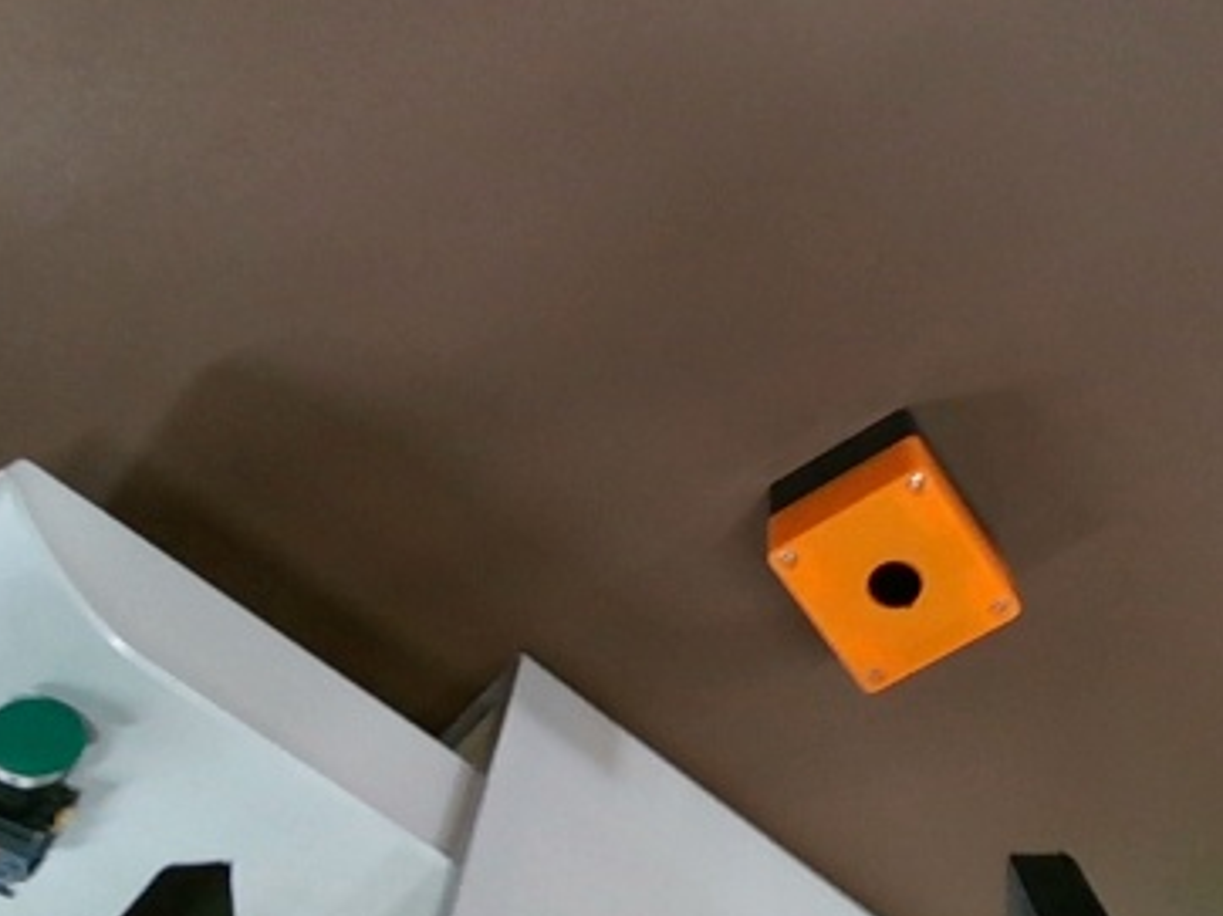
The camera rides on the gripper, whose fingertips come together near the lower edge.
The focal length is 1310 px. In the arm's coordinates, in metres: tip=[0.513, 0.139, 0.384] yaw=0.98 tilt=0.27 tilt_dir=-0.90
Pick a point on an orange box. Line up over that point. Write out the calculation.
Orange box: pixel (886, 559)
Going straight down, the gripper lands at: (753, 198)
Gap right in the picture ~ 0.056 m
Gap up in the picture ~ -0.130 m
Picture right, in the arm's axes = (cos(yaw), sin(yaw)) = (cos(0.98), sin(0.98)) = (0.557, 0.830)
Picture up, in the arm's axes = (-sin(yaw), cos(yaw)) = (-0.830, 0.557)
Move = gap right * picture right + gap up * picture up = 0.056 * (0.557, 0.830) + (-0.130) * (-0.830, 0.557) = (0.139, -0.026) m
Goal = tip + move = (0.513, 0.139) + (0.139, -0.026) = (0.652, 0.113) m
Length of the move = sqrt(0.139**2 + (-0.026)**2) = 0.141 m
Lined up to begin with (within 0.02 m)? 0.141 >= 0.02, so no
